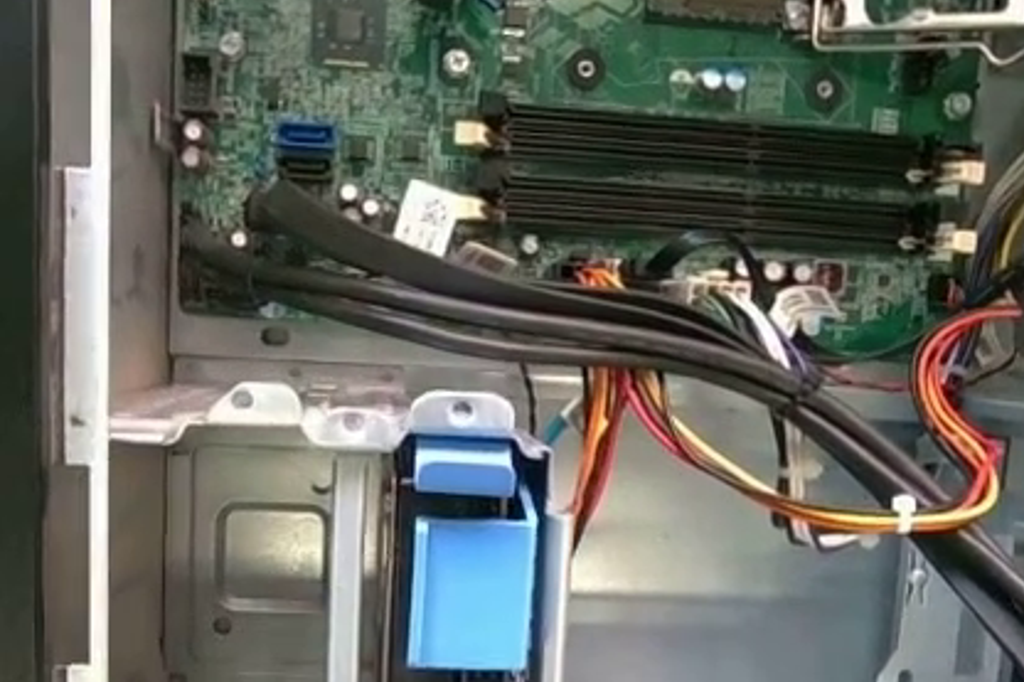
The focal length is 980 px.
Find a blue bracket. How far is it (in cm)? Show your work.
Location: (473, 565)
Endpoints: (470, 671), (479, 442)
Size in pixels = sqrt((479 - 470)^2 + (671 - 442)^2) = 229 px
Physical size ≈ 4.0 cm
Depth = focal length * physical size / size in pixels = 980 * 4.0 / 229 = 17.1 cm
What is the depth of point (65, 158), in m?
0.142
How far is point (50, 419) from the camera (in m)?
0.144
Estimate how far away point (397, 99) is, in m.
0.288
